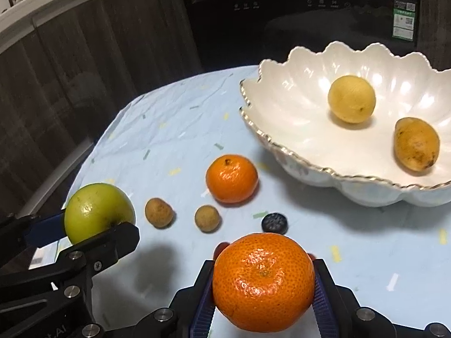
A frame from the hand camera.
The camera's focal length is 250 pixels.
As the crow flies, the mandarin near (264, 283) to the bowl near (301, 81) is 28.6 centimeters.
In this photo, of the mandarin and the bowl, the one closer to the camera is the mandarin.
The physical width of the mandarin comes out to 4.1 centimeters.
